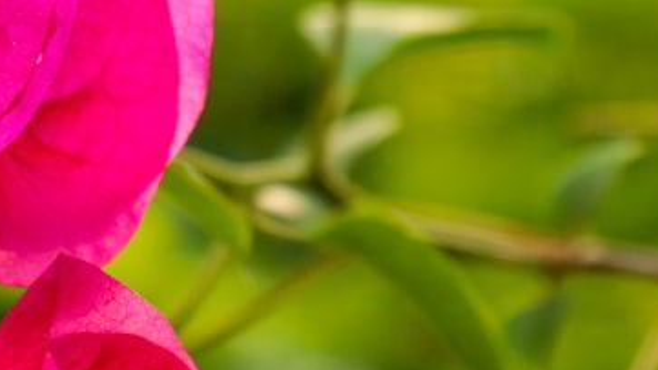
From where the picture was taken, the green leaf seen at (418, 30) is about 253 millimeters away.
